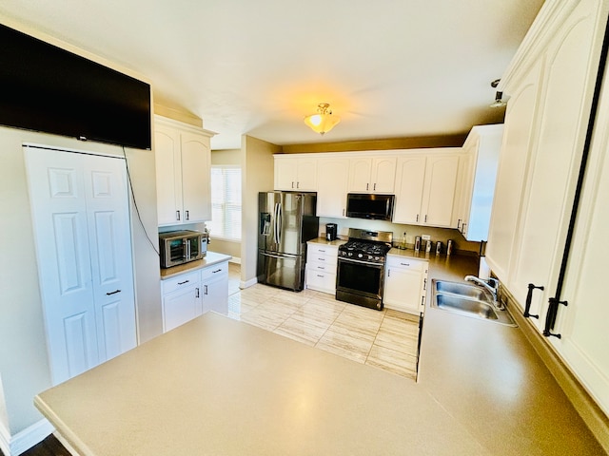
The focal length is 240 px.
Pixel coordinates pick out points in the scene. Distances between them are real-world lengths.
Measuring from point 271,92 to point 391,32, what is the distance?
122 cm

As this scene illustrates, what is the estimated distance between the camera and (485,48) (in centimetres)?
151

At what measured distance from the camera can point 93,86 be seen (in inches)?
67.2

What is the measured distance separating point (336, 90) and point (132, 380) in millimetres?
2445

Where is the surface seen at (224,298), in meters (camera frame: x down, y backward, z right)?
(0.91, -3.11, -1.03)

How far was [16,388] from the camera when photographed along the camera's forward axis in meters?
1.53

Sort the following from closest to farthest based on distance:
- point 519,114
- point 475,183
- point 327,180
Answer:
point 519,114, point 475,183, point 327,180

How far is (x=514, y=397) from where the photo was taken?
102 cm

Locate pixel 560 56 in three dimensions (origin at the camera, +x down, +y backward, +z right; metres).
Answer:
(-0.60, -0.85, 0.90)

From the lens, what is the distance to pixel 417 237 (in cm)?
391

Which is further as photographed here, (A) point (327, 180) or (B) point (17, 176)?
(A) point (327, 180)

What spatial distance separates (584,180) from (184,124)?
3036mm

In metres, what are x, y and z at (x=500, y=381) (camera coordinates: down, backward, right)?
(0.71, -1.12, 0.90)

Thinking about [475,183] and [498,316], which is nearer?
[498,316]

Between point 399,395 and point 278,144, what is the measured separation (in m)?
4.67

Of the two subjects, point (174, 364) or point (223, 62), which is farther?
point (223, 62)

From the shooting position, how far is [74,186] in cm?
165

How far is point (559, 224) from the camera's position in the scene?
761 millimetres

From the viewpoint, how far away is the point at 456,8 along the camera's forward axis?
47.2 inches

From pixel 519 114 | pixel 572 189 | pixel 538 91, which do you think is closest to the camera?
pixel 572 189

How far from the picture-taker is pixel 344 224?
4.60 m

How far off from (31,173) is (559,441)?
2.81m

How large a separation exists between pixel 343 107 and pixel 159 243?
242cm
